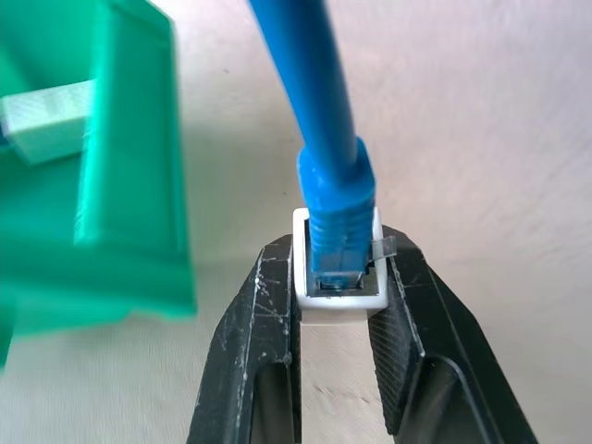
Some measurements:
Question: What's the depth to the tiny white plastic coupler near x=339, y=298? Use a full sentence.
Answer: The tiny white plastic coupler near x=339, y=298 is at a depth of 7.3 centimeters.

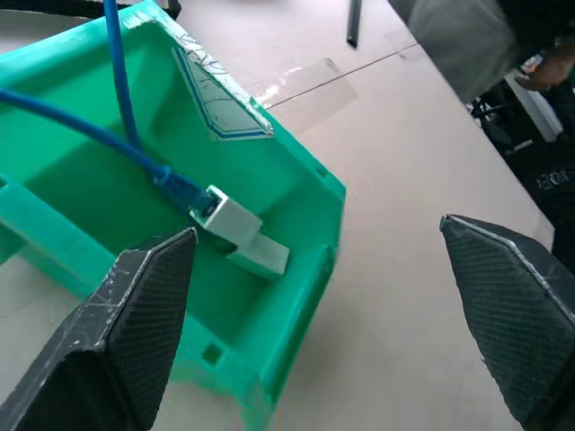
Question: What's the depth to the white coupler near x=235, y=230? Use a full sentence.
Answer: The white coupler near x=235, y=230 is at a depth of 20.5 centimeters.

